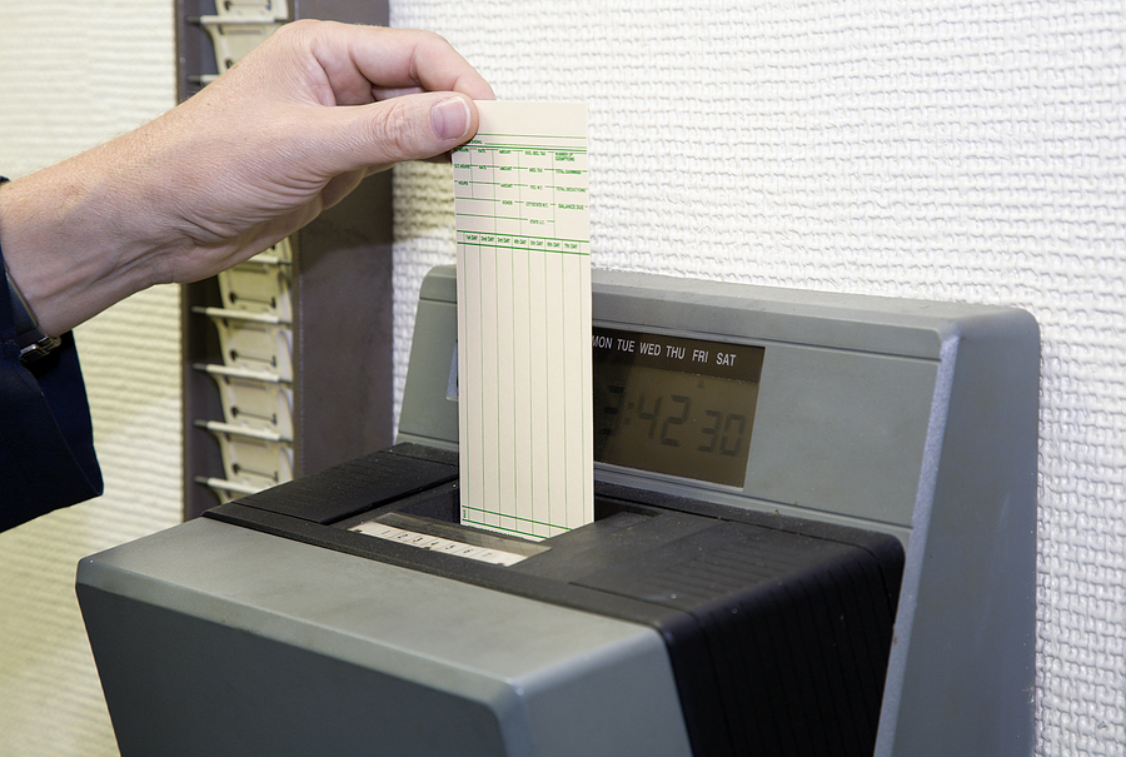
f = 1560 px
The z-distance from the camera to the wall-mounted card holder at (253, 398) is 90.2 cm.
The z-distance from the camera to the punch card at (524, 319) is 67.1 cm.
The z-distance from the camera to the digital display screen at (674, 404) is 68.3 cm.
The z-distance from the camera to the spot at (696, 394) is 67.6 cm.
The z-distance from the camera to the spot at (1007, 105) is 66.4 cm.
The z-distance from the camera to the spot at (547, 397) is 67.0 cm.
